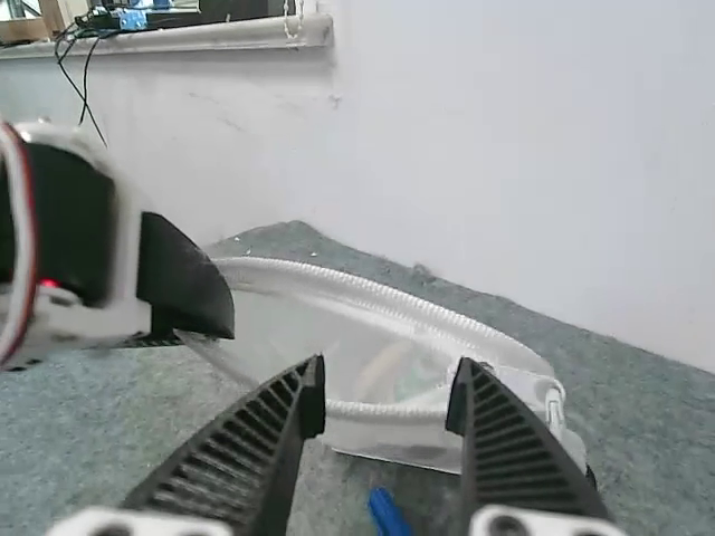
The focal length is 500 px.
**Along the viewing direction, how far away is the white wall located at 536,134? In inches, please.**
Approx. 20 inches

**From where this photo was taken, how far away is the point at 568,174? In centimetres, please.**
Approx. 49 centimetres

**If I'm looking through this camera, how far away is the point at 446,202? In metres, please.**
Approx. 0.60 metres

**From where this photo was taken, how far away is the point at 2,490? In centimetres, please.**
Approx. 34 centimetres

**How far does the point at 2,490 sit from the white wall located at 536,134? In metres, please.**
Approx. 0.52 metres

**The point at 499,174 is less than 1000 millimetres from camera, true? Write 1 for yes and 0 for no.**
1

